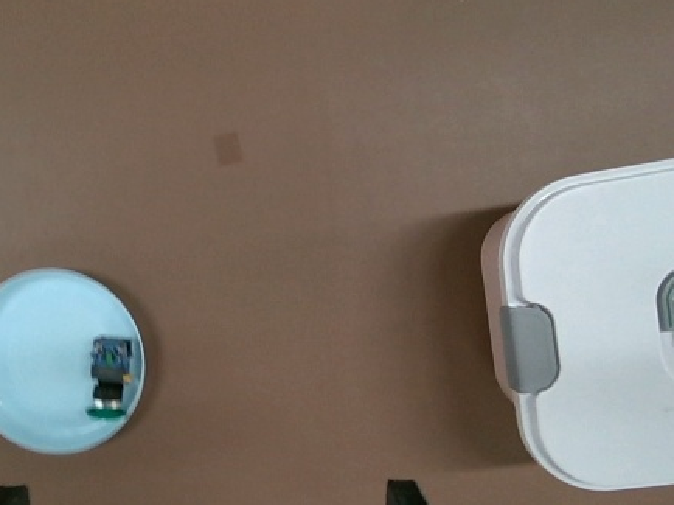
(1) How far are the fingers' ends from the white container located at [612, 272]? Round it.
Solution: It measures 39 cm.
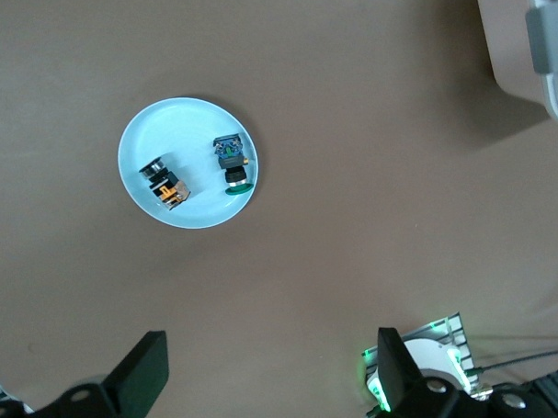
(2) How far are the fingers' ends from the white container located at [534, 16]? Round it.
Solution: It measures 37 cm.
